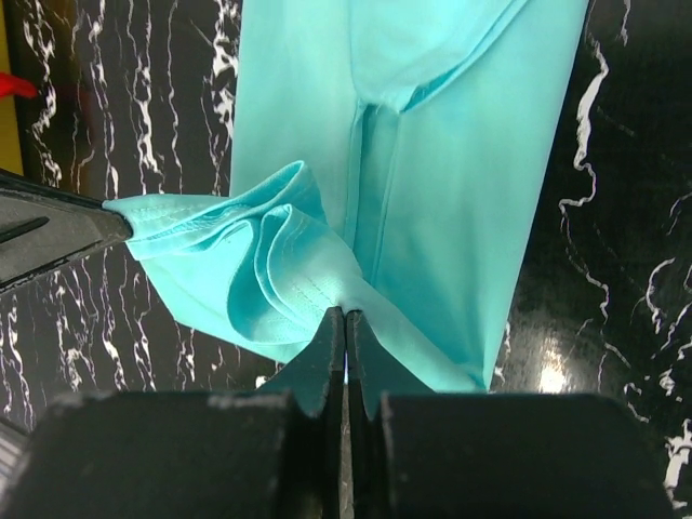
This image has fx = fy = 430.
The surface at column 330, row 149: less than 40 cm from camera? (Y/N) Y
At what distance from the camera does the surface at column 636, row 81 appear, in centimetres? 21.3
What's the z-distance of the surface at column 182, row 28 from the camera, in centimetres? 34.5
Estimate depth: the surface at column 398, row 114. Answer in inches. 10.1
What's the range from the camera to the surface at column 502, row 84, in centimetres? 23.5
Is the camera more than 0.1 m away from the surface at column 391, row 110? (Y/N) Y
